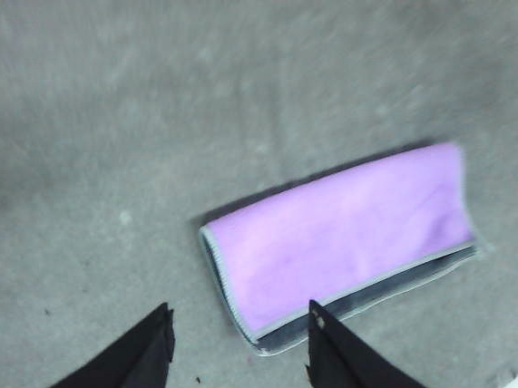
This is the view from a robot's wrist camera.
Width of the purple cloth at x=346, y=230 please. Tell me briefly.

Something like 10.3 cm.

